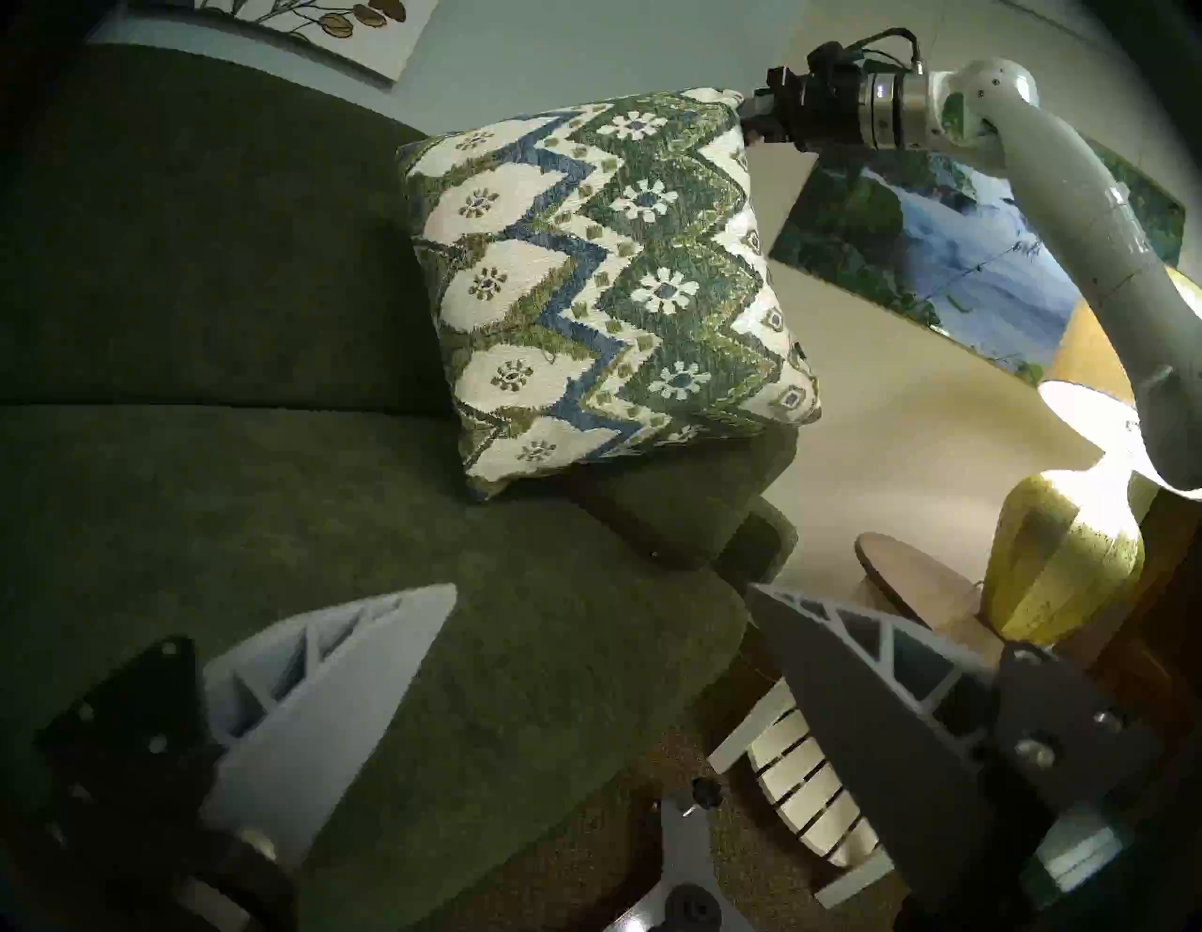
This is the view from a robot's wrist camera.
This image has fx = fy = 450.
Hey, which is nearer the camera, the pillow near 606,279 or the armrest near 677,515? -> The pillow.
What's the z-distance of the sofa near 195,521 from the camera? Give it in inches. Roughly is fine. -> 13in.
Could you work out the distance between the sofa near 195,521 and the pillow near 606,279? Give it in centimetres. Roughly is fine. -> 43cm.
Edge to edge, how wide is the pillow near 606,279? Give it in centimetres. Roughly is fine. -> 35cm.
